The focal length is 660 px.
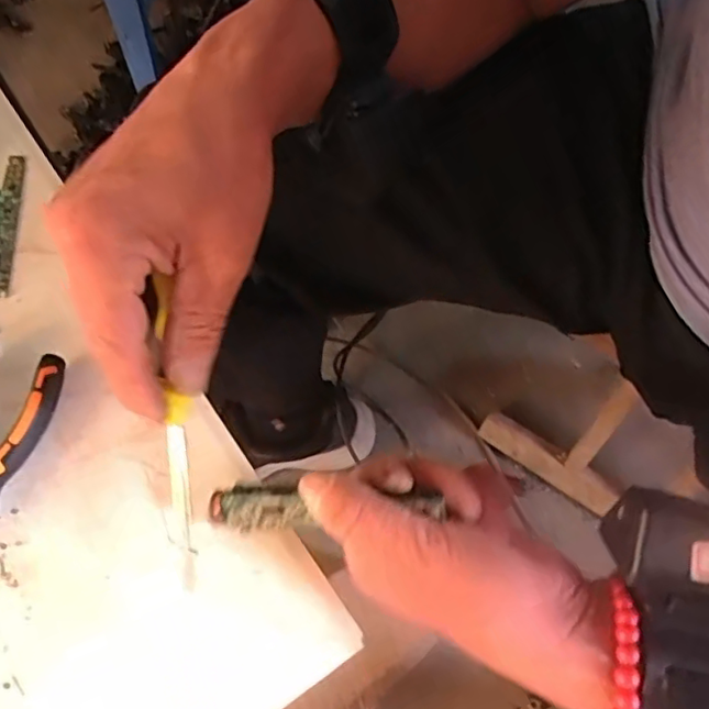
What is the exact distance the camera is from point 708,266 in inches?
13.72

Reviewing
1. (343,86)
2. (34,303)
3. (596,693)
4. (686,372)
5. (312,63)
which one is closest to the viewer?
(596,693)

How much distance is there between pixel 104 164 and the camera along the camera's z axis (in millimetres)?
238

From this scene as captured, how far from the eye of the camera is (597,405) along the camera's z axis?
77.2 centimetres

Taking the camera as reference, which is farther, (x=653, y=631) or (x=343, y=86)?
(x=343, y=86)

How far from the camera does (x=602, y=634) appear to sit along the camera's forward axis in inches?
9.62

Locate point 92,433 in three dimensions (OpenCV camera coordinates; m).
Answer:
(-0.135, 0.041, 0.332)

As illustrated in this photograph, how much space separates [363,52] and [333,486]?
0.601 ft

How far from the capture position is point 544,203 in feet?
1.274

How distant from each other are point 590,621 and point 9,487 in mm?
271

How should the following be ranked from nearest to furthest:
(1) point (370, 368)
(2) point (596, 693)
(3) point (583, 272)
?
1. (2) point (596, 693)
2. (3) point (583, 272)
3. (1) point (370, 368)

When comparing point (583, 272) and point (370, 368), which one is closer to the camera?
point (583, 272)

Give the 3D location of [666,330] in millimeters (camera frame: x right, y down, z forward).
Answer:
(208, -15, 459)

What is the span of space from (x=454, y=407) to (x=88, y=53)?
0.731 metres

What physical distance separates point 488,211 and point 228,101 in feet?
0.618

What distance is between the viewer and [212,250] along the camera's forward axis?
0.240 metres

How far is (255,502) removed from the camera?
0.293 meters

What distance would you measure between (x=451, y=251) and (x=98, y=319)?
22.6cm

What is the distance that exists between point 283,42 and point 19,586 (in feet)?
0.875

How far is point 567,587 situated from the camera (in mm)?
260

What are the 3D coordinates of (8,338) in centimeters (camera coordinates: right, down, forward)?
(-19.0, -0.9, 35.3)

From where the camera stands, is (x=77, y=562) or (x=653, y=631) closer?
(x=653, y=631)

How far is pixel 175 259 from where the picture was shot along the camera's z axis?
247 mm
